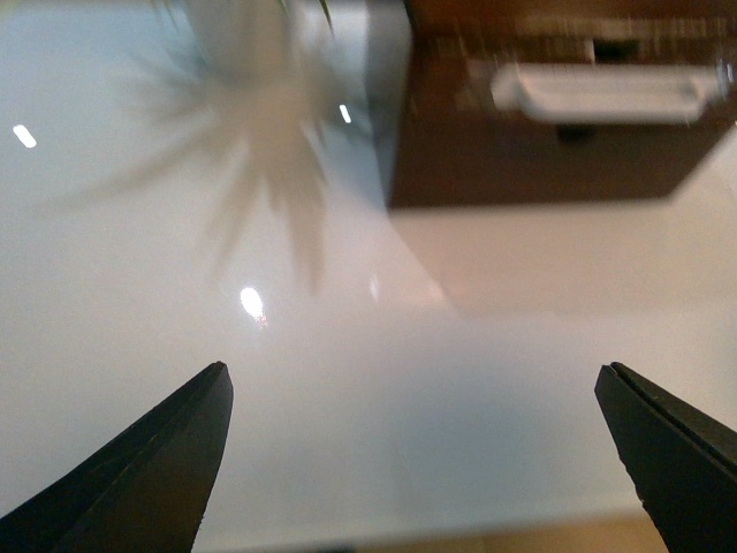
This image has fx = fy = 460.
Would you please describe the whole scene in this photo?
The photo is a blurry view of a glossy, pale tabletop, with a dark gripper finger at each lower corner. Near the top are a pale container with a plant-like reflection below it and a dark brown box-like object with a white handle-like piece on its front. A strip of tan shows beyond the table's edge at the bottom.

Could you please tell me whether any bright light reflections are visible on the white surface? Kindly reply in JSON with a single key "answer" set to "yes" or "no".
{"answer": "yes"}

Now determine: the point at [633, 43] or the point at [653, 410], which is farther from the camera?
the point at [633, 43]

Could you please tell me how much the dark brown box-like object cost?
I'm sorry, but I can't tell its price from a photo.

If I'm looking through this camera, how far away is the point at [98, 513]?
6.1 centimetres

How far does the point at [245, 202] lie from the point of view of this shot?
49.7 centimetres

